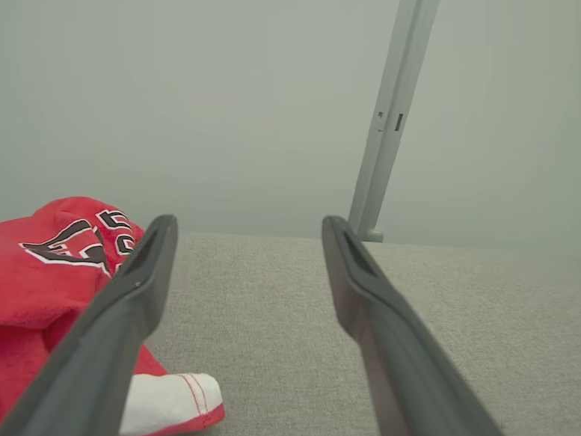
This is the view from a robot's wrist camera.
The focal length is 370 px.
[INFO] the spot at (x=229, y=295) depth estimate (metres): 0.35
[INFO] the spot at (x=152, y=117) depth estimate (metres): 0.66
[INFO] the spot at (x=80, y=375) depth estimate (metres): 0.06
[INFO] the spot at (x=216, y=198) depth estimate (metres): 0.75
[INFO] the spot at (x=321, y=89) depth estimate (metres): 0.70
